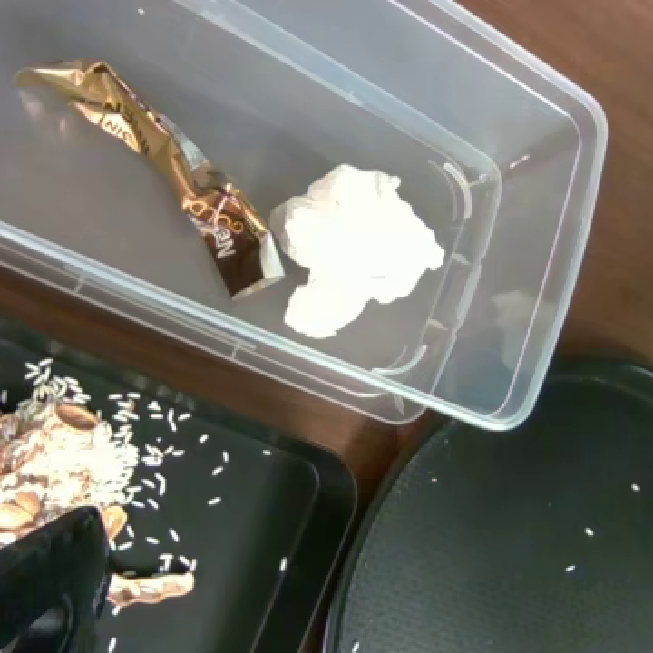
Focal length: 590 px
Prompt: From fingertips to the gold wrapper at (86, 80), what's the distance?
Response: about 0.280 m

